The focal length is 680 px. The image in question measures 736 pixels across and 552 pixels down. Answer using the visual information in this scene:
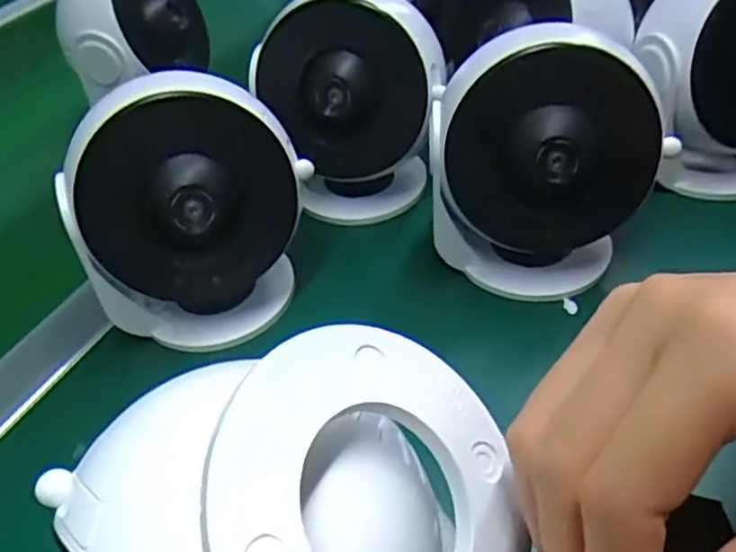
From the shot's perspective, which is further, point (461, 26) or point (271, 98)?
point (461, 26)

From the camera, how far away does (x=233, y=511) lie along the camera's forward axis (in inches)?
5.19

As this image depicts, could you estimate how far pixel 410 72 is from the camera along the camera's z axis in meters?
0.36

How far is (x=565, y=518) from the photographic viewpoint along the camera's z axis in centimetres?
13.8

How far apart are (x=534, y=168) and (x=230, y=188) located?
5.44 inches

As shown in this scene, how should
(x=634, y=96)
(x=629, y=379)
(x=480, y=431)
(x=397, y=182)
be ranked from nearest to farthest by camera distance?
(x=629, y=379) → (x=480, y=431) → (x=634, y=96) → (x=397, y=182)

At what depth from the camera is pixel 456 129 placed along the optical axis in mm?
306

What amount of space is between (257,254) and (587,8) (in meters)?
0.28

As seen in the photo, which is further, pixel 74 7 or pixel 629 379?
pixel 74 7

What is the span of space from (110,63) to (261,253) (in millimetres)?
225

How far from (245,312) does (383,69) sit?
14.8 cm

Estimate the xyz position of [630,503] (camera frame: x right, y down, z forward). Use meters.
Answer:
(0.049, 0.042, 0.125)

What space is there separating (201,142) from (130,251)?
0.196 feet

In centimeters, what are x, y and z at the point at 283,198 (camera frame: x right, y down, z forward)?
(-4.0, -3.7, 31.9)

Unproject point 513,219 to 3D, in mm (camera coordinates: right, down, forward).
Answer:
(71, -27, 328)

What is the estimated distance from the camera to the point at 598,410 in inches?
5.58

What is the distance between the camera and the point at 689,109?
368mm

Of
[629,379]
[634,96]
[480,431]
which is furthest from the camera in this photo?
[634,96]

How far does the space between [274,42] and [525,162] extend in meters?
0.16

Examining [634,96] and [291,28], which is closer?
[634,96]

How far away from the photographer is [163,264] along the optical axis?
1.026ft

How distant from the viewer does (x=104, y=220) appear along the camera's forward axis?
0.30 m

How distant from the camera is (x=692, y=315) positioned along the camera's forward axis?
131 millimetres
